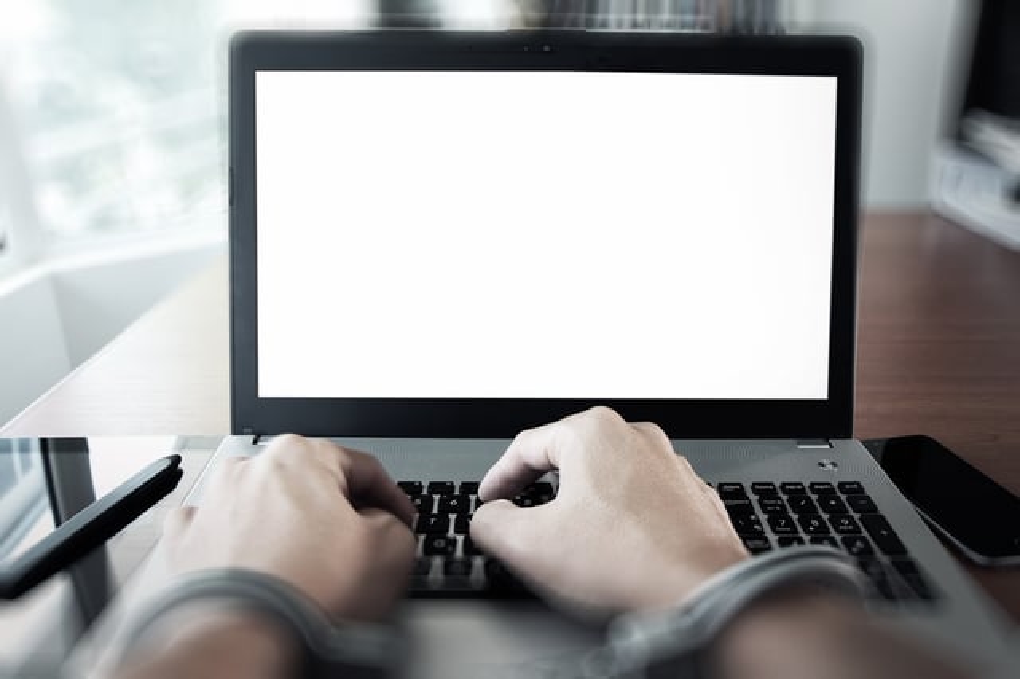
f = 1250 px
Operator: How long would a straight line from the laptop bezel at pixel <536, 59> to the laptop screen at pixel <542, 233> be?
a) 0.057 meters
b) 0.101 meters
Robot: b)
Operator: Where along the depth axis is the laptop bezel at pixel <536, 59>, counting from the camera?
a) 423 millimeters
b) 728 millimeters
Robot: b)
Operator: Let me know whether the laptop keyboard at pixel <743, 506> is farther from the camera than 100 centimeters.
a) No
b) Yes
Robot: a)
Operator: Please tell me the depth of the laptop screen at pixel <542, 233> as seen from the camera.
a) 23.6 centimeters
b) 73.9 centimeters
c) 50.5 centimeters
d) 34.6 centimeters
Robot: b)
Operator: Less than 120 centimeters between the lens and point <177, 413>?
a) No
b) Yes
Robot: b)
